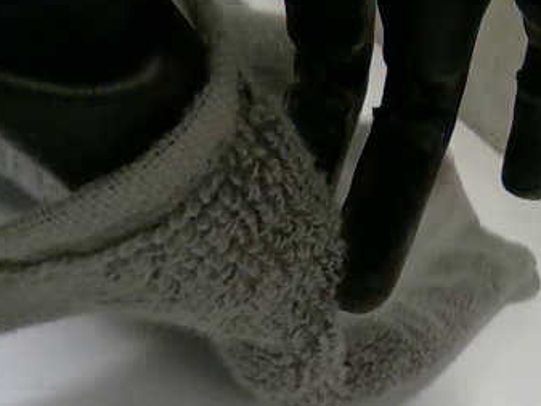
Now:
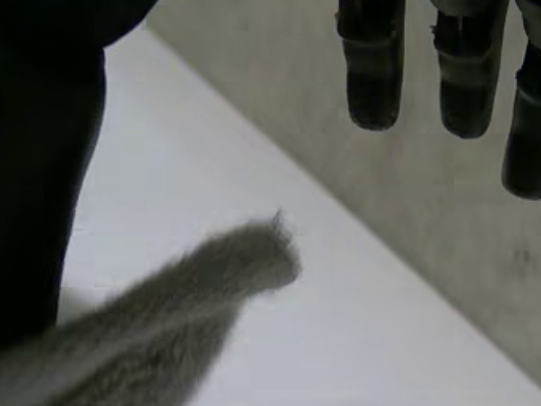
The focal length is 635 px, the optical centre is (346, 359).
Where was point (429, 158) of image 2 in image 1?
[487, 24]
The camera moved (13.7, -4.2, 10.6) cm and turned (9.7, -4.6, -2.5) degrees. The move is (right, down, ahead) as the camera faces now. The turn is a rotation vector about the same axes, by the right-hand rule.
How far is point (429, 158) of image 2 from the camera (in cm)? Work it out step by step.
Match in image 1: (487, 24)
Lens distortion: small
Without the rotation = (487, 24) rotated by (-9.7, 4.6, 2.5) degrees = (541, 153)
Shift in x = 541 - 429 = 112 px
Pixels from centre = 541 - 346 = 195 px
Depth = (focal length * move right - pixels from centre * move ahead) / shift = (635 * 13.7 - 195 * 10.6) / 112 = (8699.5 - 2067) / 112 = 6632.5 / 112 = 59.2 cm
